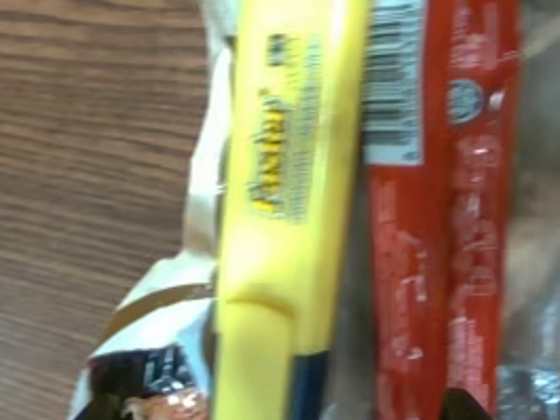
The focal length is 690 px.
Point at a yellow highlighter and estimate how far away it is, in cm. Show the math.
Pixel: (292, 191)
Edge pixels: (223, 204), (347, 216)
Span in pixels = √((347 − 223)² + (216 − 204)²) = 125 px
True span ≈ 2.5 cm
Distance = focal length × true span / span in pixels = 690 × 2.5 / 125 = 13.8 cm
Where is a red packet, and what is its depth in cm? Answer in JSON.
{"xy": [442, 233], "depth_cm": 13.1}
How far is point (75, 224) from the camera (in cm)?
21.5
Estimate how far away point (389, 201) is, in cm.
13.5
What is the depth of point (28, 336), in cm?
23.0
